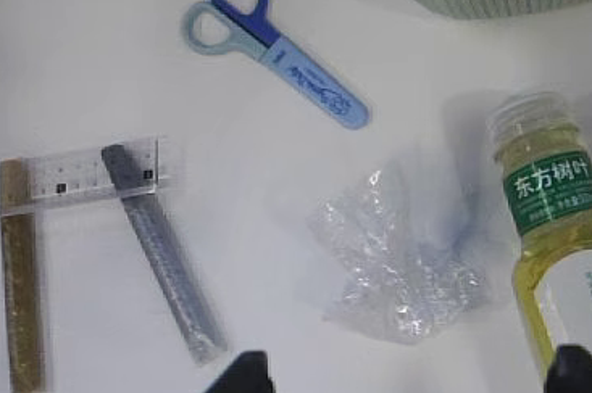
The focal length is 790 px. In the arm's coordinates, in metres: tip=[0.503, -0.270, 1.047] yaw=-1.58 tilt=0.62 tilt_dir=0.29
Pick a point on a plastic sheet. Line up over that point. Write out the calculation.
Plastic sheet: at (396, 271)
Spot straight below the gripper: (508, 347)
Offset right in the picture ≈ -0.053 m
Offset up in the picture ≈ 0.037 m
Picture right, in the arm's axes = (cos(yaw), sin(yaw)) = (cos(-1.58), sin(-1.58)) = (-0.009, -1.000)
Picture up, in the arm's axes = (-sin(yaw), cos(yaw)) = (1.000, -0.009)
Move = offset right × picture right + offset up × picture up = -0.053 × (-0.009, -1.000) + 0.037 × (1.000, -0.009) = (0.037, 0.053) m
Target = tip + move = (0.503, -0.270) + (0.037, 0.053) = (0.540, -0.217) m
Distance to move = √(0.037² + 0.053²) = 0.065 m
Lined up before moving (within 0.02 m)? 0.065 ≥ 0.02, so no
